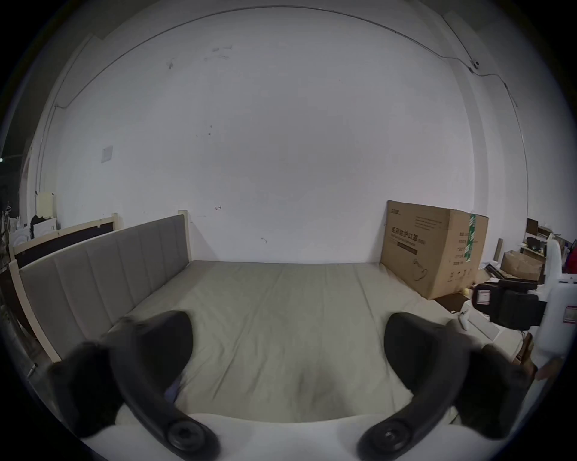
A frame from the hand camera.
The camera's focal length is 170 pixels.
The spot at (241,292) and the spot at (335,86): which is further from the camera? Reply in plain English.
The spot at (335,86) is the more distant one.
I want to know how far the spot at (175,128) is from the camera. Measure in centimeters. Reply in plain English.
It's roughly 96.1 cm from the lens.
Range to the spot at (314,87) in centimeters? Reply in plain English.
95.6 cm, roughly.
